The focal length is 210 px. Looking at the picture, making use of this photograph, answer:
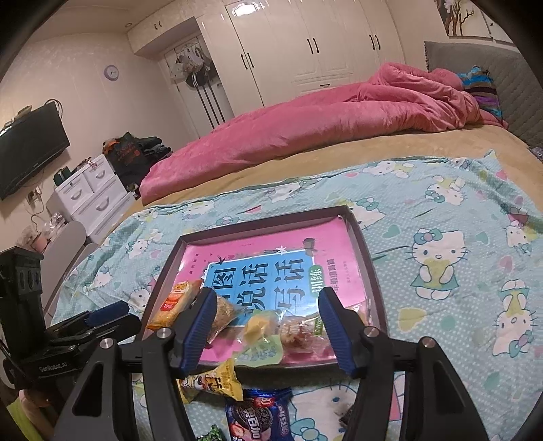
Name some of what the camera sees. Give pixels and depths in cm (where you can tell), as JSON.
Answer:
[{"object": "wrapped sweets", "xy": [291, 333], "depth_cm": 17.9}, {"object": "bedspread", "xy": [457, 322]}]

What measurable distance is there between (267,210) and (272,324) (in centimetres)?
25.8

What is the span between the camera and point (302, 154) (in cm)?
57.4

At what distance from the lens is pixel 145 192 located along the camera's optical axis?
66.3cm

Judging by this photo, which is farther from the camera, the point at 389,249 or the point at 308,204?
the point at 308,204

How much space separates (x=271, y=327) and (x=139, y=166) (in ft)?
6.57

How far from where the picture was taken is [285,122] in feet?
1.99

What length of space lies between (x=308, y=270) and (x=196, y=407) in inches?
8.94

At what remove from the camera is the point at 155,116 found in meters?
2.17

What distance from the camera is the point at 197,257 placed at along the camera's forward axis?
355mm

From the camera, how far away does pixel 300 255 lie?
0.30 metres

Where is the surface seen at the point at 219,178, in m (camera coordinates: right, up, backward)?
(-0.152, 0.177, -0.604)

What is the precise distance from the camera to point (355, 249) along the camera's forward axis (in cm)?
26.6

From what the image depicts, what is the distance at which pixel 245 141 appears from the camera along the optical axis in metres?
0.61

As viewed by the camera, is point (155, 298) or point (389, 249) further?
point (155, 298)

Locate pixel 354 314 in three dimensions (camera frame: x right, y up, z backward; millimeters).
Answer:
(41, -37, -90)

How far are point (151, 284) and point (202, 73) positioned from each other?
3.32 m

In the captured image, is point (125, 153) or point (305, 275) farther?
point (125, 153)
